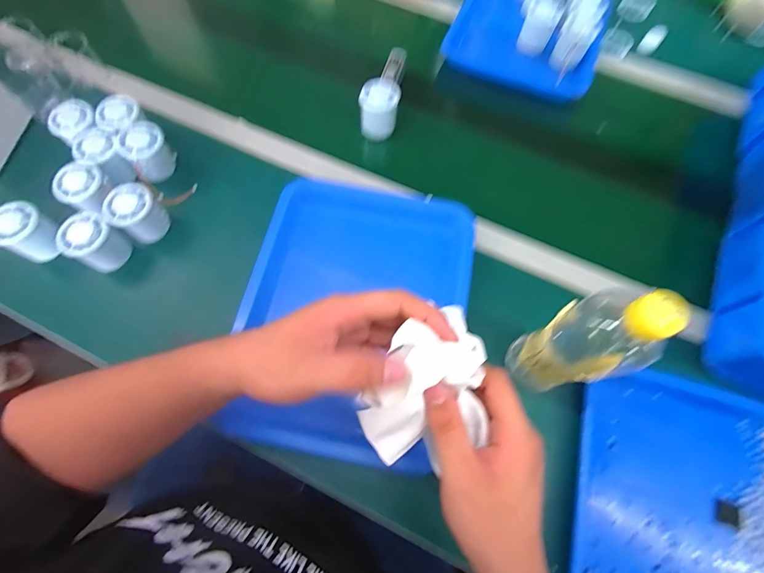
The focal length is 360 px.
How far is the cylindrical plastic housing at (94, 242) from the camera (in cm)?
46.2
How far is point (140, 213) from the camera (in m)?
0.454
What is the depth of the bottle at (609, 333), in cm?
34.0
